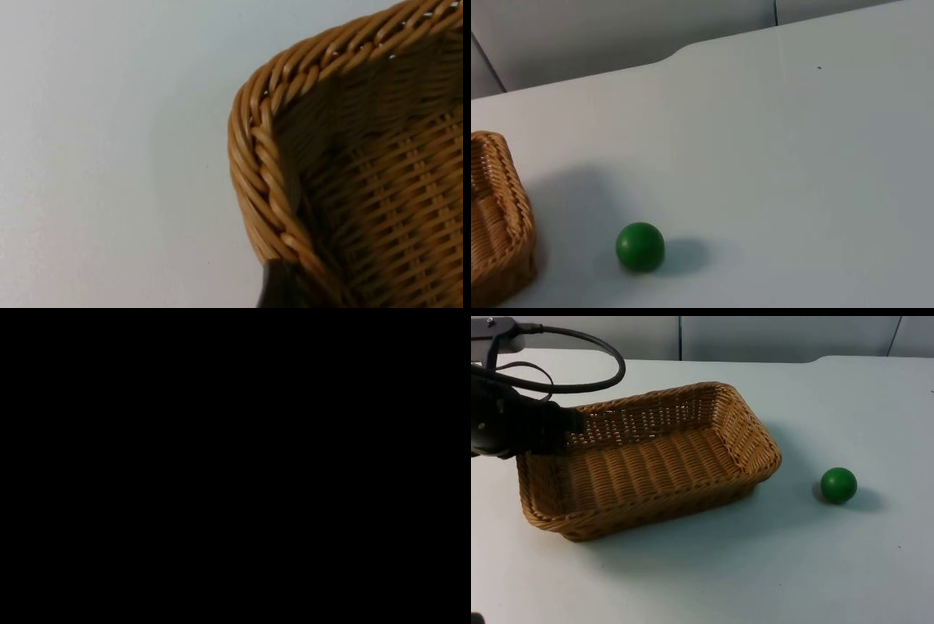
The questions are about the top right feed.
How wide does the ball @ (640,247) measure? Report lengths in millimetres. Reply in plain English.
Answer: The ball @ (640,247) measures 43 mm across.
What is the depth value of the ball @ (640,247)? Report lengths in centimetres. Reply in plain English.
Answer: The z-distance from the camera to the ball @ (640,247) is 47.4 cm.
